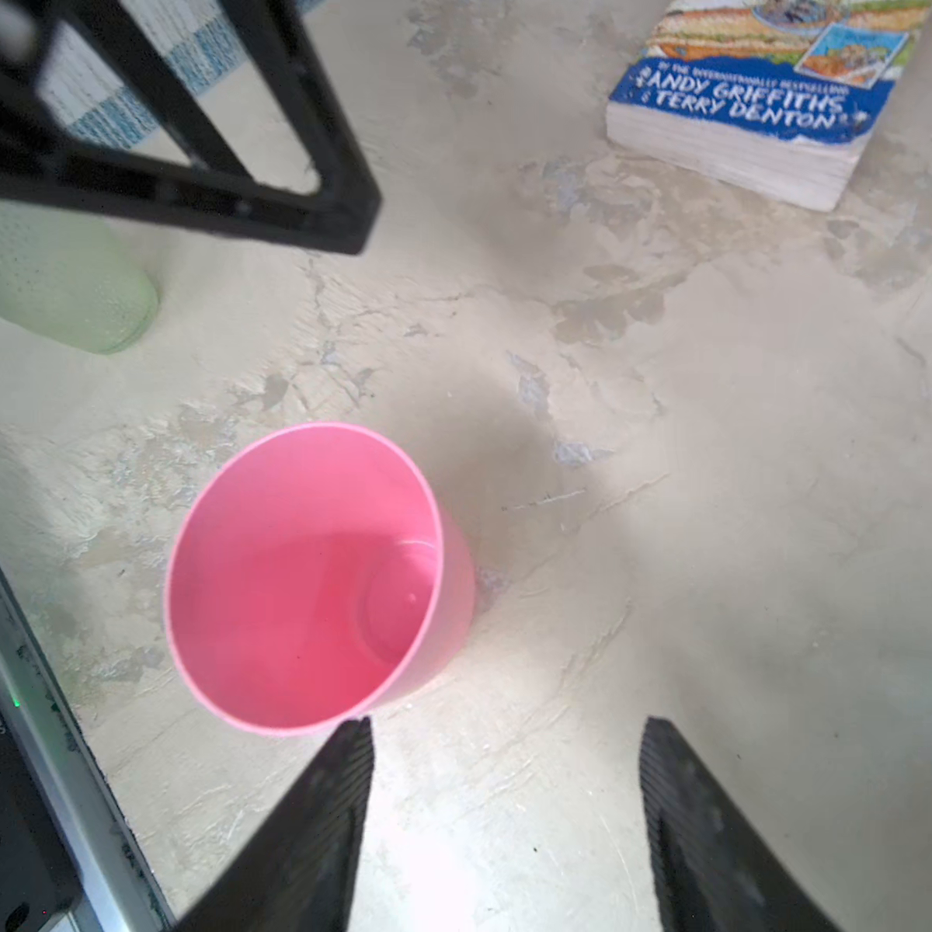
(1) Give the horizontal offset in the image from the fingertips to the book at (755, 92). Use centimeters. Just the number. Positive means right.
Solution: 13.1
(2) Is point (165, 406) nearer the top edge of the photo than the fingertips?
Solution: yes
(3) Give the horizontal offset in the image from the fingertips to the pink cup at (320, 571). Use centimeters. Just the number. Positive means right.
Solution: -7.5
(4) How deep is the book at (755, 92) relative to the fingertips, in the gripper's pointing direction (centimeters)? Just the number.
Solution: 25.5
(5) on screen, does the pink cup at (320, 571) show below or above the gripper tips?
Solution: above
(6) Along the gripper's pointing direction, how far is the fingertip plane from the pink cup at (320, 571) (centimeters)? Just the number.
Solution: 11.4
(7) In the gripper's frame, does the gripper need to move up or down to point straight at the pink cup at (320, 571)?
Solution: down
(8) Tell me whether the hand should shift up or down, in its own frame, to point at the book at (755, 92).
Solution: up
